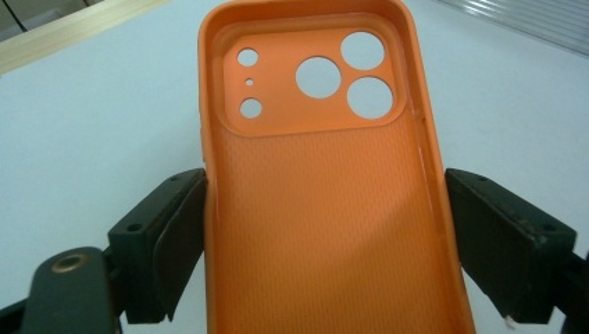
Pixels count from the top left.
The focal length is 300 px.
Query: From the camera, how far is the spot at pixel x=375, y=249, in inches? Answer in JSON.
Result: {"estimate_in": 3.4}
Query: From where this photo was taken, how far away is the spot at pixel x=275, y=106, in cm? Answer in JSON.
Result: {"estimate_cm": 9.8}
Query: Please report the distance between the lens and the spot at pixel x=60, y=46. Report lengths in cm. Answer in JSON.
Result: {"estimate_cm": 31.0}
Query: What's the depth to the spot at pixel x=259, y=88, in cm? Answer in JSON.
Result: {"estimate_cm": 9.9}
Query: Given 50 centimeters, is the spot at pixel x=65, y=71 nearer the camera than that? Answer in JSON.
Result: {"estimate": true}
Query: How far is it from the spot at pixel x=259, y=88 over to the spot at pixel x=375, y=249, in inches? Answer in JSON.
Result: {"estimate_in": 2.4}
